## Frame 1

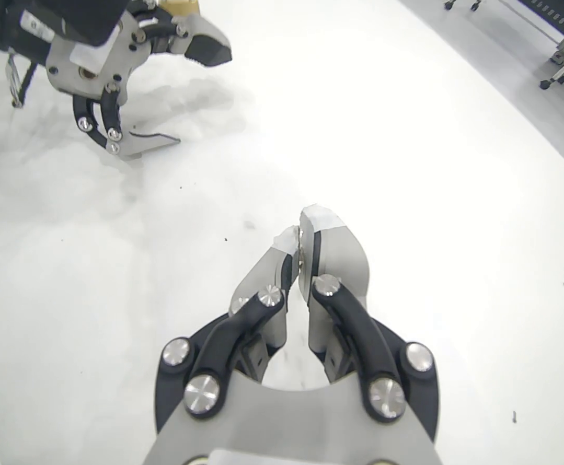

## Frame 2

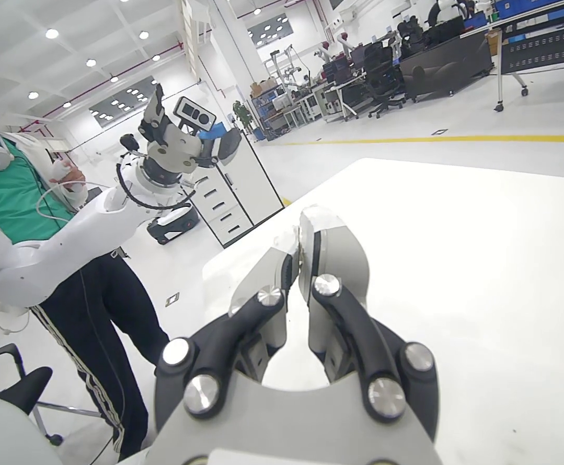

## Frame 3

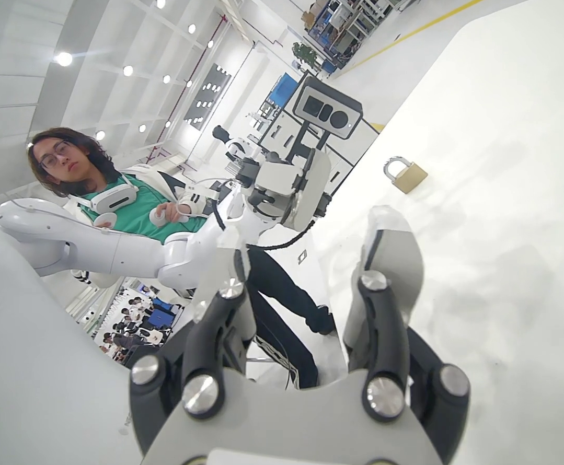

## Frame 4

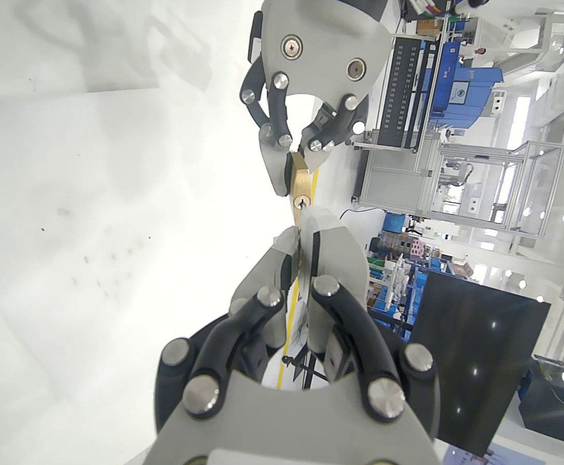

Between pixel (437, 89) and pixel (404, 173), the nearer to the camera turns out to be pixel (437, 89).
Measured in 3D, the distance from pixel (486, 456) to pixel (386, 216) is 4.37 m.
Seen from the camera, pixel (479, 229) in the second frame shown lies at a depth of 0.34 m.
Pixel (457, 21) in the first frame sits 1.92 m from the camera.
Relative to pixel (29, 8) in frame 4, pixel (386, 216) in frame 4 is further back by 5.59 m.
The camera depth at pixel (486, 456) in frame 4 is 2.30 m.
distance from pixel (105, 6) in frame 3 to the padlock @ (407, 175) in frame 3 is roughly 5.10 m
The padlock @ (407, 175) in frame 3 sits 0.39 m from the camera.
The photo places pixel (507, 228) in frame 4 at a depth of 2.61 m.
